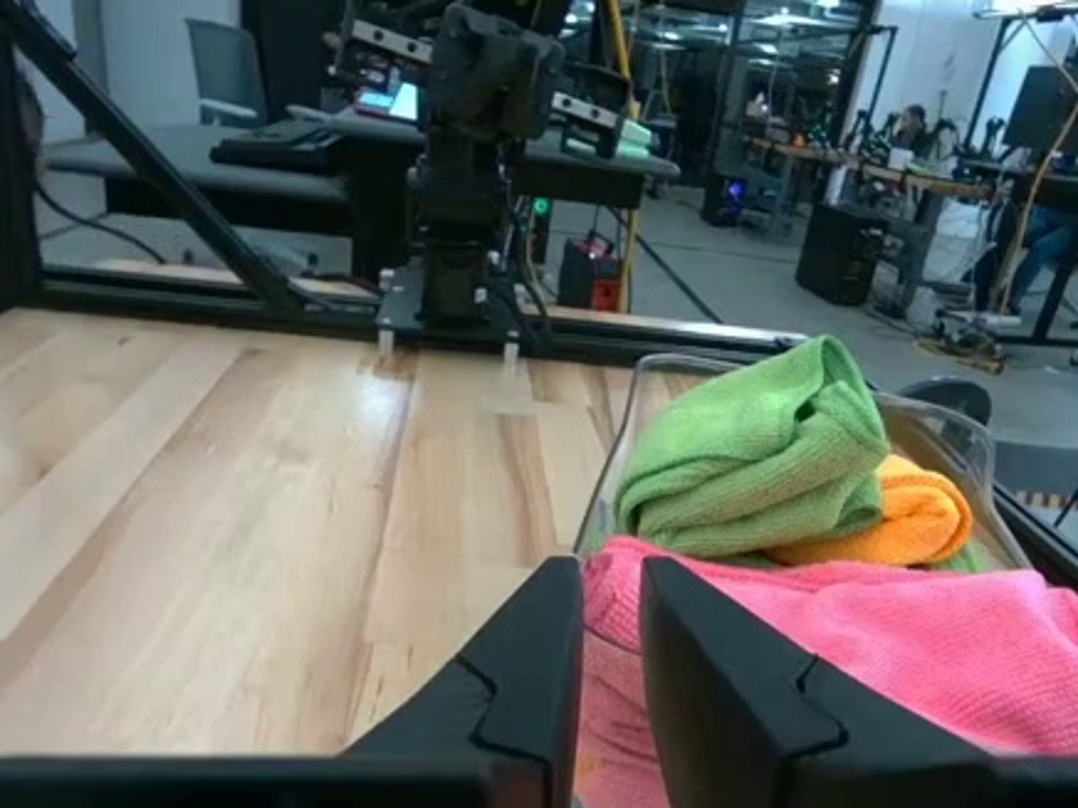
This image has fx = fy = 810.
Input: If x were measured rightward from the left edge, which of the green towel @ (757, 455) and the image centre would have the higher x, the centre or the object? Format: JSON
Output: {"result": "the object"}
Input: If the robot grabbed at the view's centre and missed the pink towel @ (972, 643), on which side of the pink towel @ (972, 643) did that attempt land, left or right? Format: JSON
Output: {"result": "left"}
